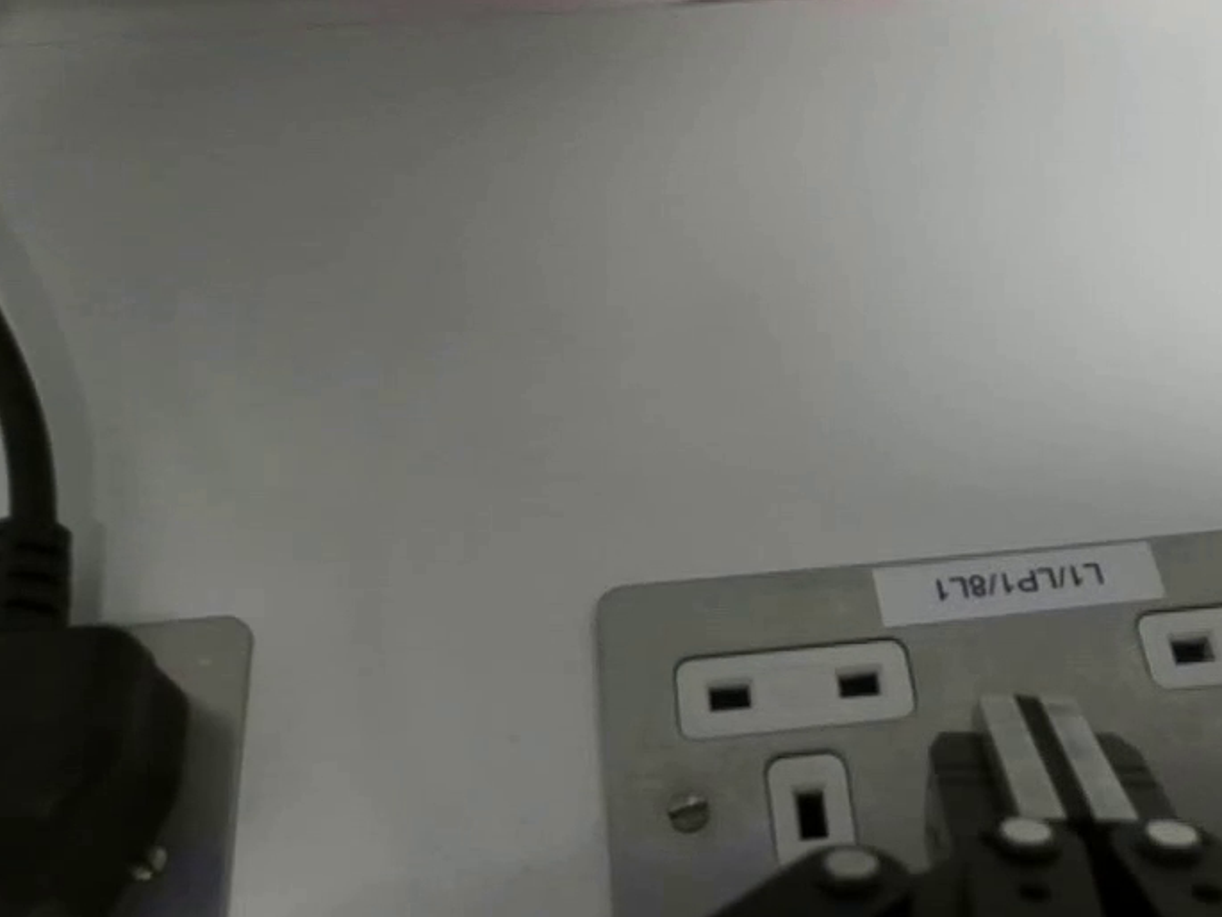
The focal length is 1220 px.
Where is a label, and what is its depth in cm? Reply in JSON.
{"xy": [1080, 575], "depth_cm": 22.1}
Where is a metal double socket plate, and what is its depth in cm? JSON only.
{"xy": [1015, 625], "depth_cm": 21.6}
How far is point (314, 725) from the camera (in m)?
0.204
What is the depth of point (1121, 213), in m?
0.263
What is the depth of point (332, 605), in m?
0.215
